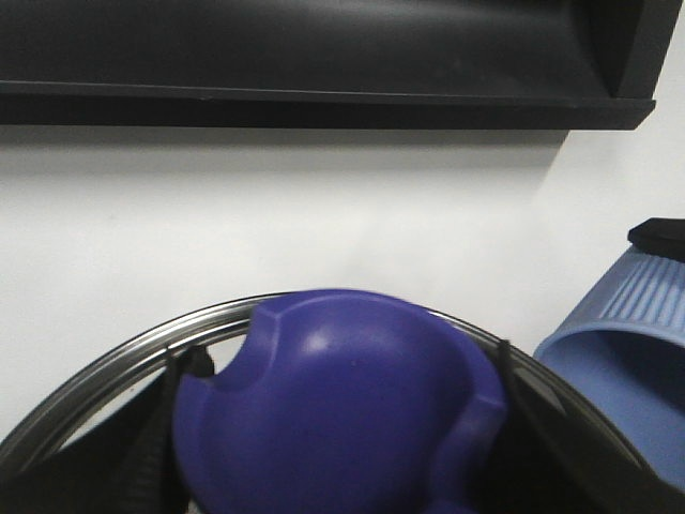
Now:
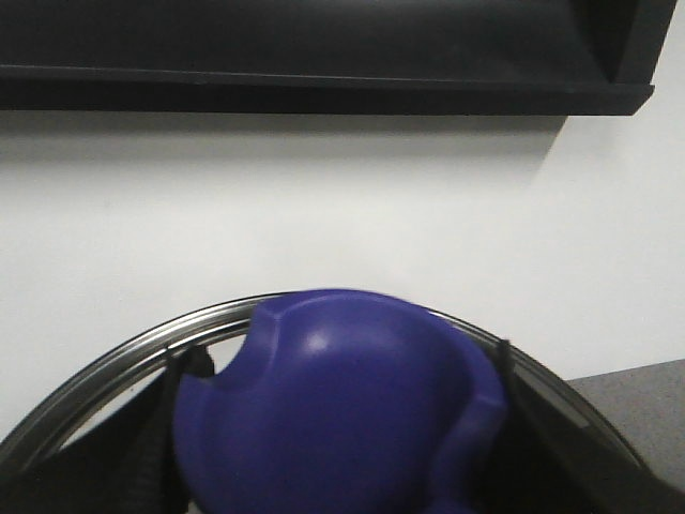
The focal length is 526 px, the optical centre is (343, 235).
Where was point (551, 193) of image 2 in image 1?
[554, 206]
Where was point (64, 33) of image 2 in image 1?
[69, 49]
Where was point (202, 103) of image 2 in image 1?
[205, 118]
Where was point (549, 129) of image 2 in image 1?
[552, 142]
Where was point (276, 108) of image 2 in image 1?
[279, 123]
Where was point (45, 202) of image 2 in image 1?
[48, 215]
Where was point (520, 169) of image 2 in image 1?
[522, 182]
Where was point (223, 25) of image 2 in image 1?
[226, 40]
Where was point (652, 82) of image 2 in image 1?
[653, 98]
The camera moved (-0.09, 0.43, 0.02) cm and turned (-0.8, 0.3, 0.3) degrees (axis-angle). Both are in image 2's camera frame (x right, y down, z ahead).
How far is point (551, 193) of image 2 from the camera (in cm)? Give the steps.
In image 1: (554, 206)
Lens distortion: small
Without the rotation = (554, 206) rotated by (0.8, -0.3, -0.3) degrees = (551, 198)
Disparity in y = 198 - 193 = 5 px, too small to triangulate
Depth ≈ 47.5 cm
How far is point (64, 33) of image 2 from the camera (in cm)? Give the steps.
In image 1: (69, 49)
Lens distortion: small
Without the rotation = (69, 49) rotated by (0.8, -0.3, -0.3) degrees = (63, 42)
Disparity in y = 42 - 33 = 9 px, too small to triangulate
Depth ≈ 28.1 cm
